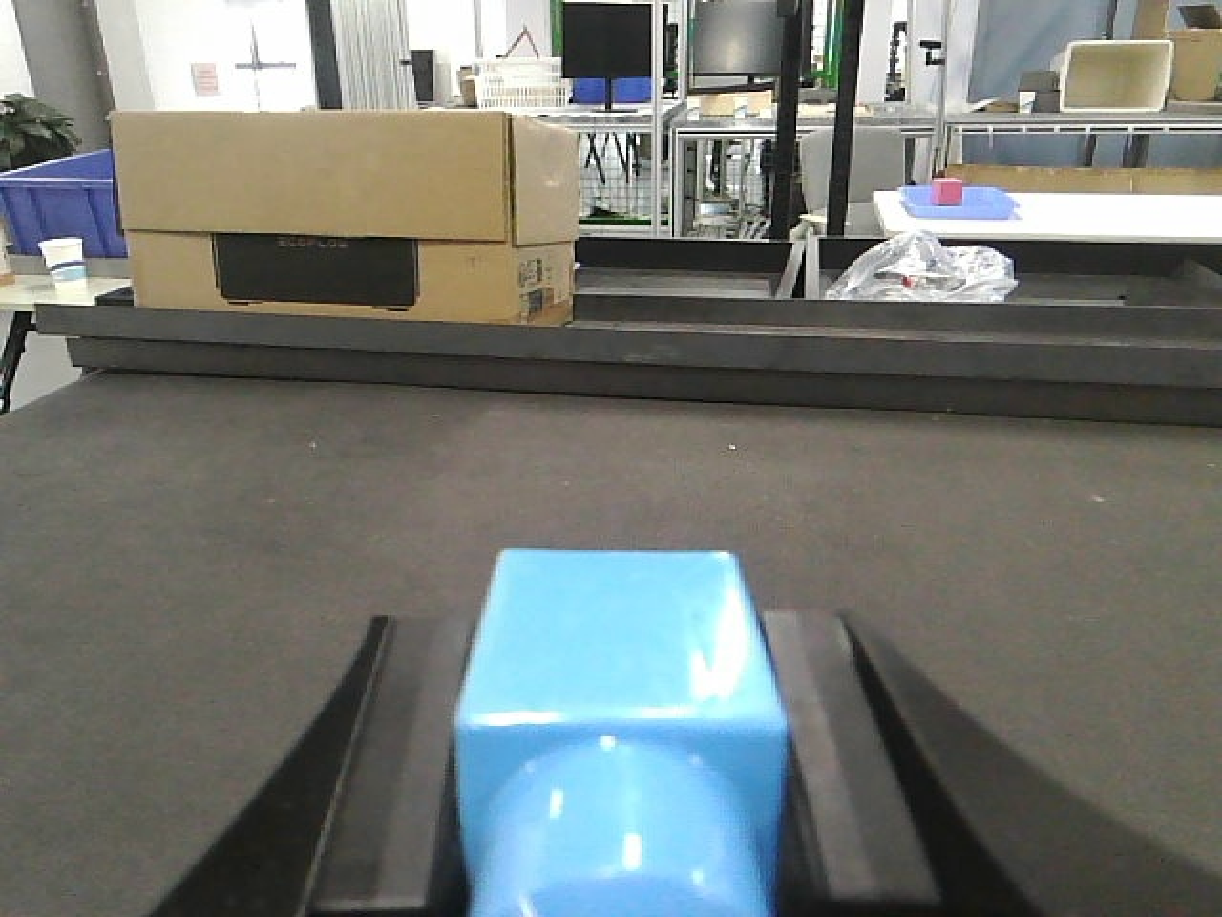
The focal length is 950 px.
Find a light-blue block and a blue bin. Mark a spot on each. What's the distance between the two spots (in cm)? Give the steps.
Light-blue block: at (621, 734), depth ~ 8.6 cm
Blue bin: at (52, 199), depth ~ 165.2 cm
Difference in the image plane ~ 105.3 cm
Depth difference = 165.2 - 8.6 = 156.6 cm
Total distance = sqrt(difference in the image plane**2 + depth difference**2) = sqrt(105.3**2 + 156.6**2) = 188.7 cm
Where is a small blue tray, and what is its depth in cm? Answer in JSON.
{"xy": [986, 201], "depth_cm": 202.1}
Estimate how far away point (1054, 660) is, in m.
0.579
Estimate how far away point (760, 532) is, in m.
0.732
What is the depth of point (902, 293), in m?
1.530
